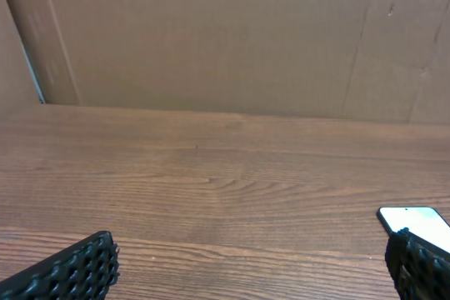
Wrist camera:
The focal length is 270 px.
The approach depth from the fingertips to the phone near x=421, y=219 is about 7.4 in.
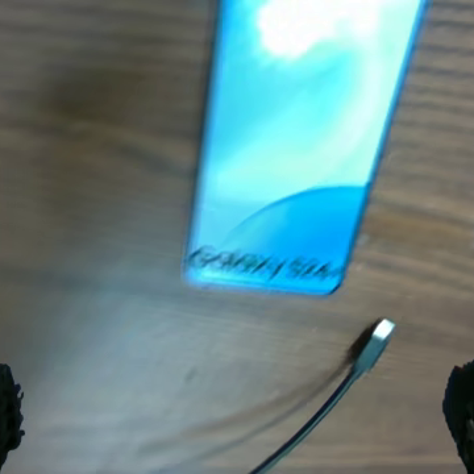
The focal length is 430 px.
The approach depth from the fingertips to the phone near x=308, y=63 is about 4.1 in.
